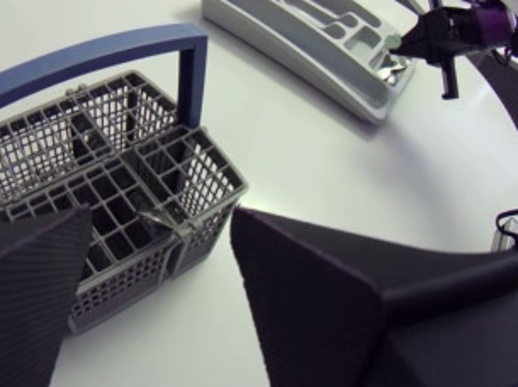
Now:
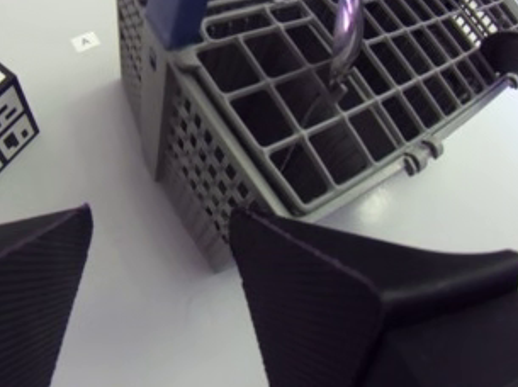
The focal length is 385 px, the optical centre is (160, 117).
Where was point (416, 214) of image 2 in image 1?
[184, 316]
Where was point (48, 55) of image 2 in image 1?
out of view
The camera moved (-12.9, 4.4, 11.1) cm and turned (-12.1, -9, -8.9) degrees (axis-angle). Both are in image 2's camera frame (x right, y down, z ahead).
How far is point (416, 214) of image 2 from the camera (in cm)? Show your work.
In image 1: (184, 316)
Lens distortion: too large to triangulate
Estimated depth ≈ 21.7 cm
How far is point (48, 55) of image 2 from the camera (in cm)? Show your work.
In image 1: out of view, so can't triangulate
Estimated depth ≈ 26.5 cm
